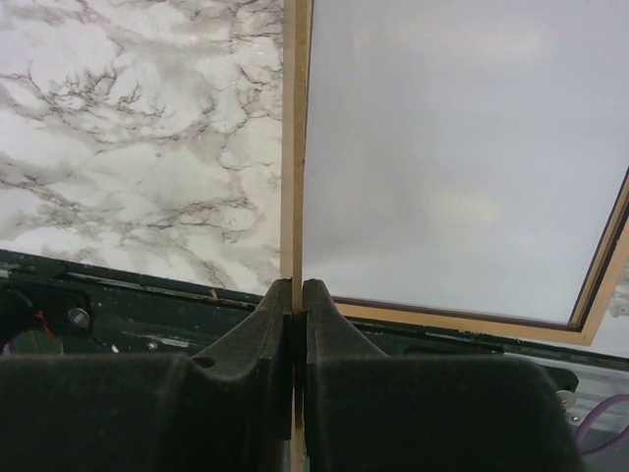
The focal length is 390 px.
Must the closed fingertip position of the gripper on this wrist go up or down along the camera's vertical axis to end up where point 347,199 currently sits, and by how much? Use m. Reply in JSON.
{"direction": "up", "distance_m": 0.060}

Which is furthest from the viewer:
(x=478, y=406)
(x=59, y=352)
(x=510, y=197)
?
(x=59, y=352)

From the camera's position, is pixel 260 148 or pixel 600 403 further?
pixel 600 403

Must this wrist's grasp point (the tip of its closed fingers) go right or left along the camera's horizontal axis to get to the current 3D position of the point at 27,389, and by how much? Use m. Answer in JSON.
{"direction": "left", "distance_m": 0.018}

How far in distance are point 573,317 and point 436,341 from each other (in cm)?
14.7

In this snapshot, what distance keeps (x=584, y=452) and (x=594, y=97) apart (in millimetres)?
437

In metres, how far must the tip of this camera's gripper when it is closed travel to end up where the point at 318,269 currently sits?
0.288

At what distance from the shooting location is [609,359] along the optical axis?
437mm

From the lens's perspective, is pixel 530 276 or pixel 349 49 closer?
pixel 349 49

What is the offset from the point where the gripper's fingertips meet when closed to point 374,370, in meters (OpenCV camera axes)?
(0.011, -0.008, -0.116)

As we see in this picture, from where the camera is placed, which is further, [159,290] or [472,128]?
[159,290]

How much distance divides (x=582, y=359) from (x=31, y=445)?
1.775 ft

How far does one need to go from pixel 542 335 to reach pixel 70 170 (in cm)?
55.4

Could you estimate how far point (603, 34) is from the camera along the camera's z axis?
1.043 feet

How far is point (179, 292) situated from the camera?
18.84 inches

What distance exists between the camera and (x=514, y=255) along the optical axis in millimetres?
401

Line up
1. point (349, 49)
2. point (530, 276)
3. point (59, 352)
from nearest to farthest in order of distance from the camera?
1. point (349, 49)
2. point (530, 276)
3. point (59, 352)

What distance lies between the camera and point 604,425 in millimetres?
470

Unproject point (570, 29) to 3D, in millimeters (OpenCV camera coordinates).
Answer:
(212, -175, 319)

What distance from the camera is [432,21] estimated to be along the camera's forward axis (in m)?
0.330

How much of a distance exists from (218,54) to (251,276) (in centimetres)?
23.7

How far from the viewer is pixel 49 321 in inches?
20.04

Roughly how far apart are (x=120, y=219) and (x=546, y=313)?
49.2 cm

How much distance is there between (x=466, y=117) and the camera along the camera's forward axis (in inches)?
14.03

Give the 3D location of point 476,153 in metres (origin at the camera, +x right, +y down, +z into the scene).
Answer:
(0.152, -0.081, 0.367)

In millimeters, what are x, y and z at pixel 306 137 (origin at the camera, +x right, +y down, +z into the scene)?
(-11, -99, 377)

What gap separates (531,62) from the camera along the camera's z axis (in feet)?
1.090
